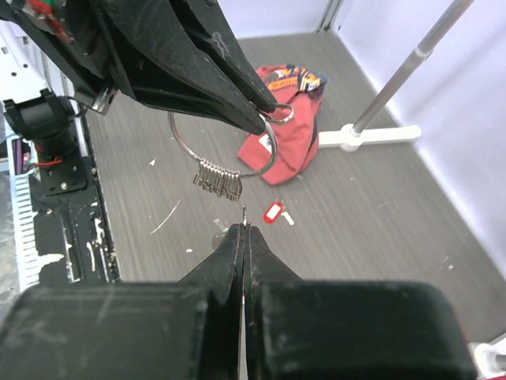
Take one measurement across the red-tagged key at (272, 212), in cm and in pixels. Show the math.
Physical size: about 5.2 cm
Edge pixels: (264, 221), (282, 203)
Apparent size = sqrt((282 - 264)^2 + (221 - 203)^2) = 25 px
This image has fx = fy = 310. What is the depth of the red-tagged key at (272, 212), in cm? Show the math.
Distance = focal length * physical size / apparent size = 310 * 5.2 / 25 = 64.5 cm
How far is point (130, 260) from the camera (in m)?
0.508
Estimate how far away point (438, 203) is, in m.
0.689
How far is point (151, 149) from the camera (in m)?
0.612
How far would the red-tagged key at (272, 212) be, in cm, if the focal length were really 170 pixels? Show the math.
Distance = focal length * physical size / apparent size = 170 * 5.2 / 25 = 35.4 cm
